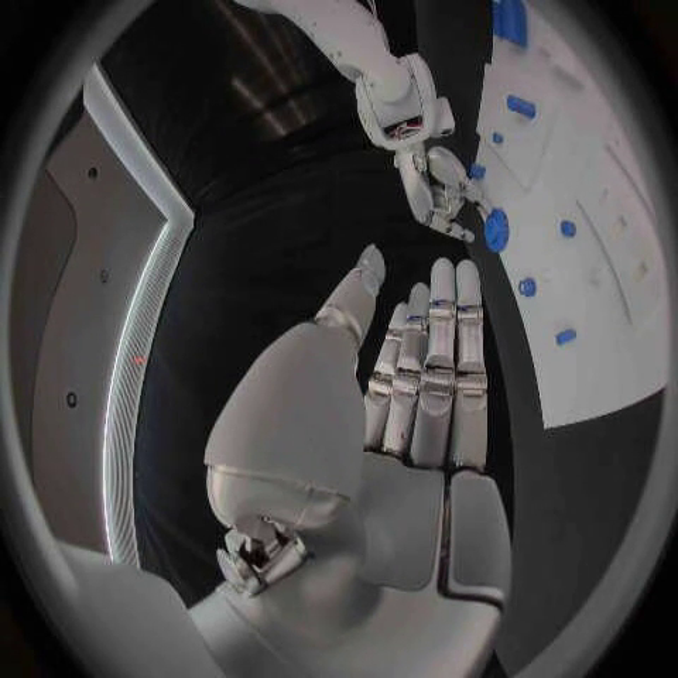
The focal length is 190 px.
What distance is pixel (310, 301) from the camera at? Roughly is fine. 77 centimetres.
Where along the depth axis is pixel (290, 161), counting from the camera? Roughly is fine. 125 centimetres.
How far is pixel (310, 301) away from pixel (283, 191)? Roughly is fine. 79 centimetres.
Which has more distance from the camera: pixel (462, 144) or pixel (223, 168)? Pixel (223, 168).
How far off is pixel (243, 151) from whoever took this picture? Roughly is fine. 113 centimetres.
